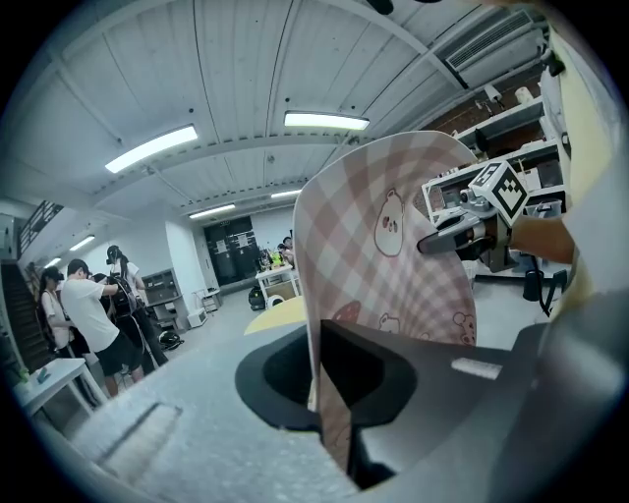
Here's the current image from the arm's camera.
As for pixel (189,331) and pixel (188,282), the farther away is pixel (188,282).
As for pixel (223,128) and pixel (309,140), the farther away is pixel (309,140).
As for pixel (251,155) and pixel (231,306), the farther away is pixel (231,306).
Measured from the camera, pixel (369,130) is 2.2m away.
